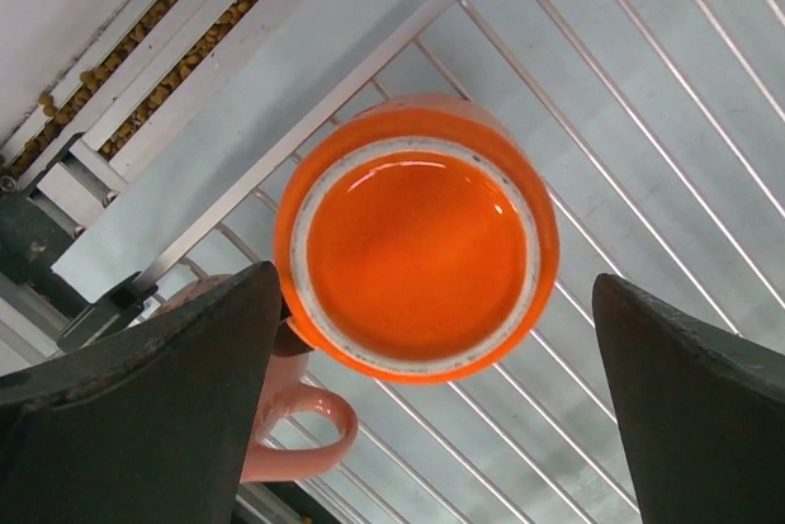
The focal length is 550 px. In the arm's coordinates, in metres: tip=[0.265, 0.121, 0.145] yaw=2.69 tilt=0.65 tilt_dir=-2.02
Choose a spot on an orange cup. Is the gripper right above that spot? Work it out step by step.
Orange cup: at (419, 239)
Where the gripper would land: (433, 278)
Error right in the picture ~ -0.004 m
Error up in the picture ~ 0.011 m
Picture right, in the arm's axes = (cos(yaw), sin(yaw)) = (cos(2.69), sin(2.69)) = (-0.900, 0.436)
Picture up, in the arm's axes = (-sin(yaw), cos(yaw)) = (-0.436, -0.900)
Move = error right * picture right + error up * picture up = -0.004 * (-0.900, 0.436) + 0.011 * (-0.436, -0.900) = (-0.001, -0.012) m
Target = tip + move = (0.265, 0.121) + (-0.001, -0.012) = (0.264, 0.109) m
Length of the move = sqrt((-0.001)**2 + (-0.012)**2) = 0.012 m
Lined up (within 0.02 m)? 0.012 < 0.02, so yes
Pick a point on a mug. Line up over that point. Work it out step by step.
Mug: at (288, 396)
Where the gripper would land: (433, 278)
Error right in the picture ~ -0.059 m
Error up in the picture ~ -0.066 m
Picture right, in the arm's axes = (cos(yaw), sin(yaw)) = (cos(2.69), sin(2.69)) = (-0.900, 0.436)
Picture up, in the arm's axes = (-sin(yaw), cos(yaw)) = (-0.436, -0.900)
Move = error right * picture right + error up * picture up = -0.059 * (-0.900, 0.436) + (-0.066) * (-0.436, -0.900) = (0.082, 0.034) m
Target = tip + move = (0.265, 0.121) + (0.082, 0.034) = (0.347, 0.155) m
Length of the move = sqrt(0.082**2 + 0.034**2) = 0.089 m
Lined up to begin with (within 0.02 m)? 0.089 >= 0.02, so no
